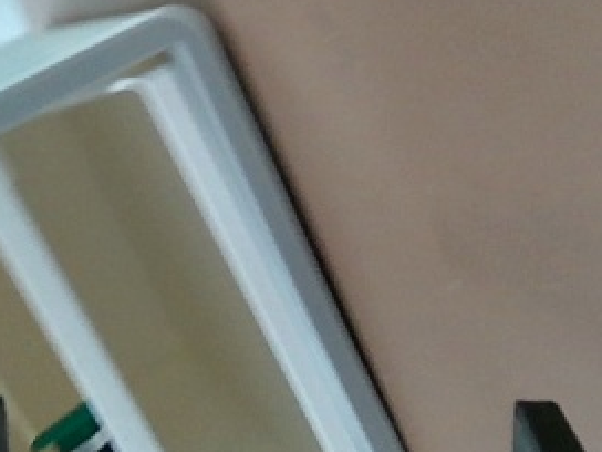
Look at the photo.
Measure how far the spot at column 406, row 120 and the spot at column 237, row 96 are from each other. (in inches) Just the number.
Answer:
4.1
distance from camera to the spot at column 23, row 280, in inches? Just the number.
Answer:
11.1
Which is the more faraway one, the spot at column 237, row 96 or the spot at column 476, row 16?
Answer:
spot at column 237, row 96
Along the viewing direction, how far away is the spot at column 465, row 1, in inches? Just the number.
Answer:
6.5
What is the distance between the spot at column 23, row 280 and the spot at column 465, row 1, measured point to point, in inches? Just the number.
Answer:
7.1
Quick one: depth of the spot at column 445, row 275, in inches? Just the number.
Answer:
9.4
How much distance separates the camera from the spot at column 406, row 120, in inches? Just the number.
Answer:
8.4
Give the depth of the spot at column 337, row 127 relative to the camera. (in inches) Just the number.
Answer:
10.0
